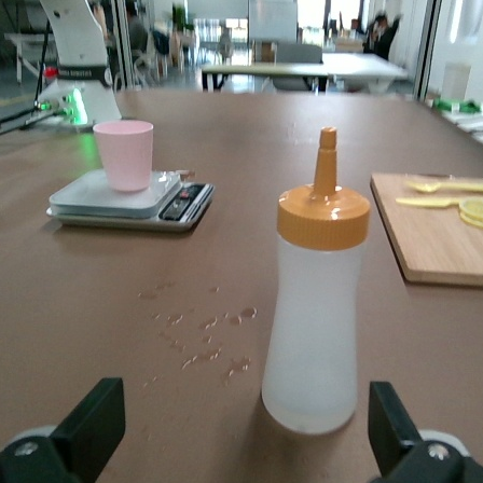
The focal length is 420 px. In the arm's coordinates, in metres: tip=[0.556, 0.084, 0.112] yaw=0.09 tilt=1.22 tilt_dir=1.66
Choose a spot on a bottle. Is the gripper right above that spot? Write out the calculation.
Bottle: at (309, 381)
Going straight down, the gripper lands: below the image
Offset right in the image ≈ 0.034 m
Offset up in the image ≈ 0.077 m
Image right, in the arm's axes = (cos(yaw), sin(yaw)) = (cos(0.09), sin(0.09)) = (0.996, 0.090)
Image up, in the arm's axes = (-sin(yaw), cos(yaw)) = (-0.090, 0.996)
Move = offset right · image right + offset up · image up = 0.034 · (0.996, 0.090) + 0.077 · (-0.090, 0.996) = (0.027, 0.080) m
Target = tip + move = (0.556, 0.084) + (0.027, 0.080) = (0.583, 0.164) m
Length of the move = √(0.027² + 0.080²) = 0.084 m
Lined up (within 0.02 m)? 0.084 ≥ 0.02, so no
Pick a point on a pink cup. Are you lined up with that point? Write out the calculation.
Pink cup: at (125, 140)
Going straight down, the gripper lands: below the image
Offset right in the image ≈ -0.178 m
Offset up in the image ≈ 0.409 m
Image right, in the arm's axes = (cos(yaw), sin(yaw)) = (cos(0.09), sin(0.09)) = (0.996, 0.090)
Image up, in the arm's axes = (-sin(yaw), cos(yaw)) = (-0.090, 0.996)
Move = offset right · image right + offset up · image up = -0.178 · (0.996, 0.090) + 0.409 · (-0.090, 0.996) = (-0.214, 0.391) m
Target = tip + move = (0.556, 0.084) + (-0.214, 0.391) = (0.342, 0.475) m
Length of the move = √((-0.214)² + 0.391²) = 0.446 m
Lined up (within 0.02 m)? 0.446 ≥ 0.02, so no
